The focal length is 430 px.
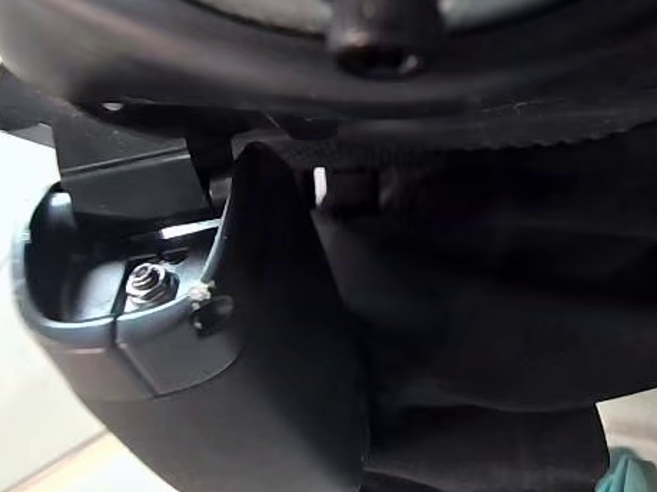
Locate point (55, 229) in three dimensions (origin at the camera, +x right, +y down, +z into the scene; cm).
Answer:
(-4.4, -0.3, 7.1)

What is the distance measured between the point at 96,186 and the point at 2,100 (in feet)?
0.07

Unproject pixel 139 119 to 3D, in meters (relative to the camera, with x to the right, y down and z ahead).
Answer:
(-0.028, -0.019, 0.064)

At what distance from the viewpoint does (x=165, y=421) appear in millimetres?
72

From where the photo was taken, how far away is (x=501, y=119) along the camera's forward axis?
2.78 inches

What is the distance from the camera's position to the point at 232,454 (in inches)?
3.14

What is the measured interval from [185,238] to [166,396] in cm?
2.4

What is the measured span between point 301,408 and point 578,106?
68 millimetres

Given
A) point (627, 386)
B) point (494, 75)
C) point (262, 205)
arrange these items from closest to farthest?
1. point (494, 75)
2. point (262, 205)
3. point (627, 386)

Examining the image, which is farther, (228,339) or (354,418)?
(354,418)

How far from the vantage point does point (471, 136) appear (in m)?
0.08

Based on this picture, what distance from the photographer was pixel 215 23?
1.91 inches

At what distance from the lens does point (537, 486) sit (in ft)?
0.41

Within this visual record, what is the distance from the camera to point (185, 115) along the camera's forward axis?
6.5cm

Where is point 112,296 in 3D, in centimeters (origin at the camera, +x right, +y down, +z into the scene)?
(-3.1, 0.7, 6.5)

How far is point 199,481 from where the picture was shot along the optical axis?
8.7cm

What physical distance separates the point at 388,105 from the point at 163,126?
0.111 ft

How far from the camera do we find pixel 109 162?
0.06 meters

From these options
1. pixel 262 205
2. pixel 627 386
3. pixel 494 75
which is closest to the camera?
pixel 494 75

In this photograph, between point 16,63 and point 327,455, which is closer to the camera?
point 16,63

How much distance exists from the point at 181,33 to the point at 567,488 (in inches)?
5.88

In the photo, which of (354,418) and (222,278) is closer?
(222,278)

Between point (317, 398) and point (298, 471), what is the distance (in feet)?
0.05
